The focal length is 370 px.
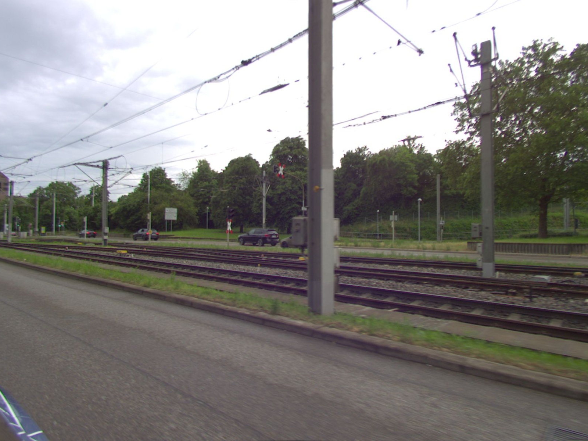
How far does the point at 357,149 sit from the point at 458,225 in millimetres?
21268

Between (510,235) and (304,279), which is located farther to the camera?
(510,235)

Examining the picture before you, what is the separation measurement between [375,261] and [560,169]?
667 inches

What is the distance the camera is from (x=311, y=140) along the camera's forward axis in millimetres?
6227

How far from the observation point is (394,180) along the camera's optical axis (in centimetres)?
5698

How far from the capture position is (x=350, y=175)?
65260 millimetres

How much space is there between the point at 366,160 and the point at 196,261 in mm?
49703

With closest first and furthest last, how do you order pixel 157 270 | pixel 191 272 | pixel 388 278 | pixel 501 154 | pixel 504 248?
1. pixel 388 278
2. pixel 157 270
3. pixel 191 272
4. pixel 504 248
5. pixel 501 154

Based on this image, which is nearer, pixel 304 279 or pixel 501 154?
pixel 304 279

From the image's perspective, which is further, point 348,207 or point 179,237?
point 348,207

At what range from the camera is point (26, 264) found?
51.8ft

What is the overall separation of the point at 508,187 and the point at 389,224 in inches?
1077

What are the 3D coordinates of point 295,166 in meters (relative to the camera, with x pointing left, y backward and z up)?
(-0.19, -56.23, 8.08)

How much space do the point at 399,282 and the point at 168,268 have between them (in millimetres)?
10027

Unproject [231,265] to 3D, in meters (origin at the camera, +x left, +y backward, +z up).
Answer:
(2.87, -16.94, -2.02)

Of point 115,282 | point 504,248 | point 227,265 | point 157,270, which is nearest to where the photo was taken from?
point 115,282

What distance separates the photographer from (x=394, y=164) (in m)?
58.1

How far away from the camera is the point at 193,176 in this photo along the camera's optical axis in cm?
7643

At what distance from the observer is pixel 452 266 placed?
14427 mm

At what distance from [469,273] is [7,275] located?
16.7 metres

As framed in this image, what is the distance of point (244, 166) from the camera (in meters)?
56.6

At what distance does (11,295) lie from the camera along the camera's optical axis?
28.8ft

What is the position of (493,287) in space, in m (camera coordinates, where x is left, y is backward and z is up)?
(-5.20, -9.55, -1.71)
